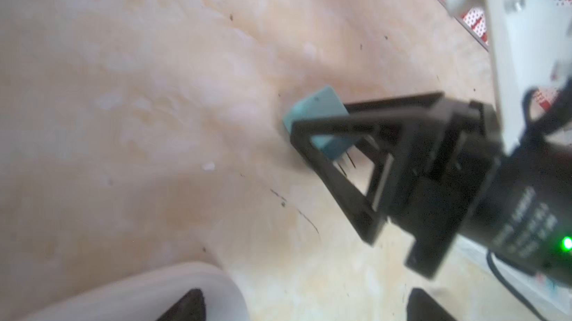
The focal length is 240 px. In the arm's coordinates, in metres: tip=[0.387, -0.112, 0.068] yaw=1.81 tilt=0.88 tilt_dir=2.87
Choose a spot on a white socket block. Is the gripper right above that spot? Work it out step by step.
White socket block: pixel (111, 318)
Spot straight below the gripper: (254, 283)
Offset right in the picture ≈ -0.064 m
Offset up in the picture ≈ -0.002 m
Picture right, in the arm's axes = (cos(yaw), sin(yaw)) = (cos(1.81), sin(1.81)) = (-0.237, 0.972)
Picture up, in the arm's axes = (-sin(yaw), cos(yaw)) = (-0.972, -0.237)
Move = offset right × picture right + offset up × picture up = -0.064 × (-0.237, 0.972) + (-0.002) × (-0.972, -0.237) = (0.017, -0.062) m
Target = tip + move = (0.387, -0.112) + (0.017, -0.062) = (0.404, -0.174) m
Distance to move = √(0.017² + (-0.062)²) = 0.064 m
Lined up (within 0.02 m)? 0.064 ≥ 0.02, so no
